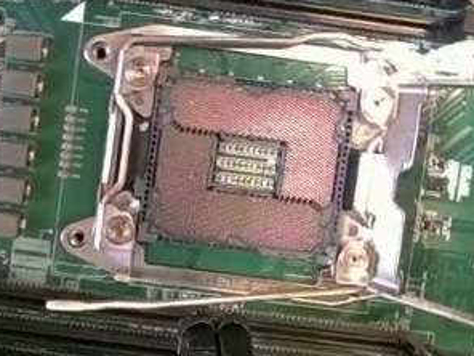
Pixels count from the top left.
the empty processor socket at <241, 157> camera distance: 7 inches
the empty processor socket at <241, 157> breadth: 2 inches
